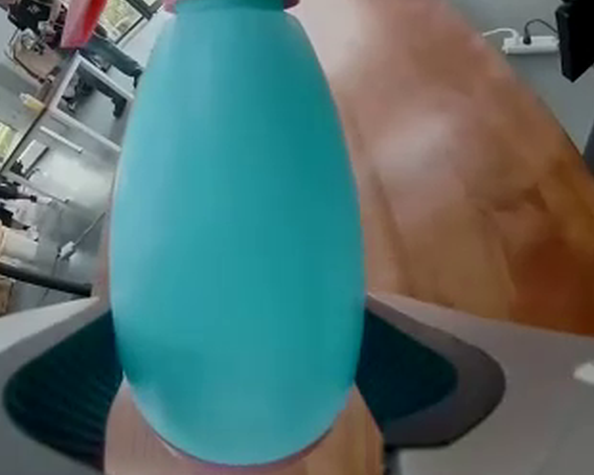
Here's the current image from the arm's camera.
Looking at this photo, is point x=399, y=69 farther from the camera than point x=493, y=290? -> yes
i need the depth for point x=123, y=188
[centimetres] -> 7.3 cm
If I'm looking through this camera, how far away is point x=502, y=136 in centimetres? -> 20.6 cm
